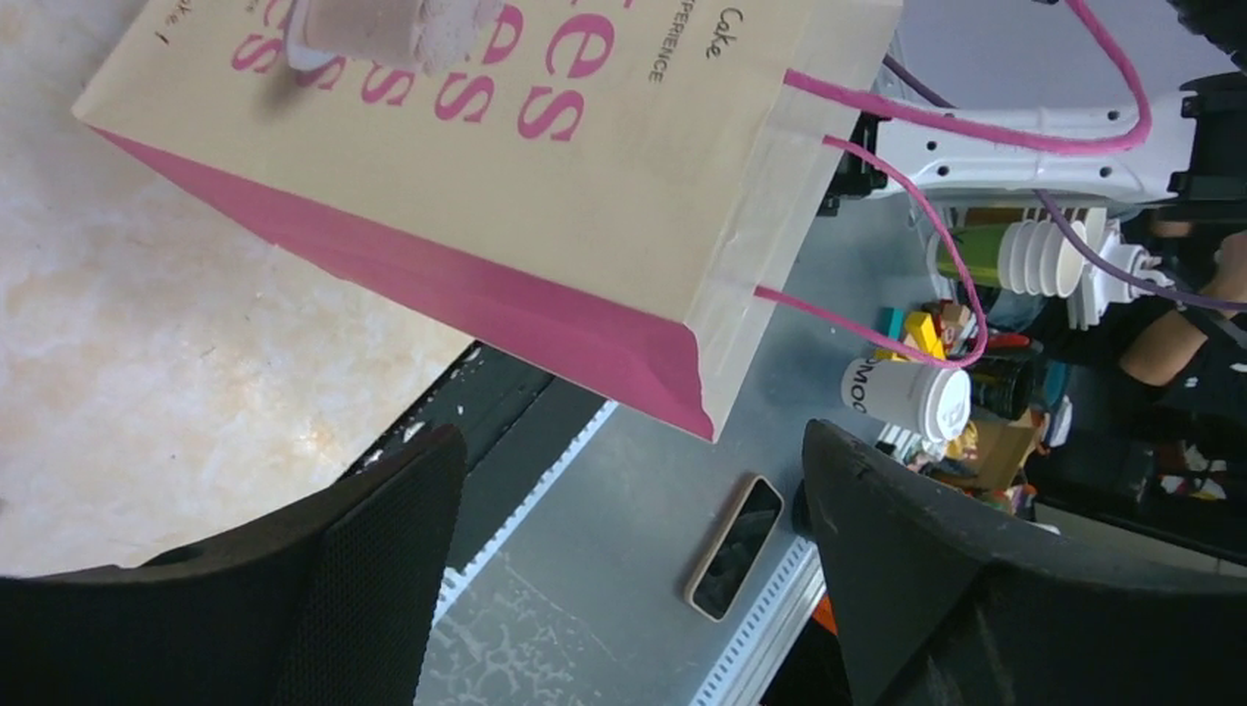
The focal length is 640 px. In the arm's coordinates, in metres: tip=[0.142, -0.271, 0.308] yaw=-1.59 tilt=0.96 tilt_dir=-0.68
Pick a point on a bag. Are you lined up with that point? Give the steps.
Bag: at (565, 191)
Spot straight below the gripper: (302, 321)
Gap right in the image ≈ 0.008 m
Gap up in the image ≈ 0.058 m
Image right, in the arm's axes = (cos(yaw), sin(yaw)) = (cos(-1.59), sin(-1.59)) = (-0.019, -1.000)
Image up, in the arm's axes = (-sin(yaw), cos(yaw)) = (1.000, -0.019)
Move = gap right × image right + gap up × image up = 0.008 × (-0.019, -1.000) + 0.058 × (1.000, -0.019) = (0.058, -0.009) m
Goal = tip + move = (0.142, -0.271) + (0.058, -0.009) = (0.200, -0.280) m
Length of the move = √(0.058² + (-0.009)²) = 0.059 m
Lined up (within 0.02 m)? 0.059 ≥ 0.02, so no
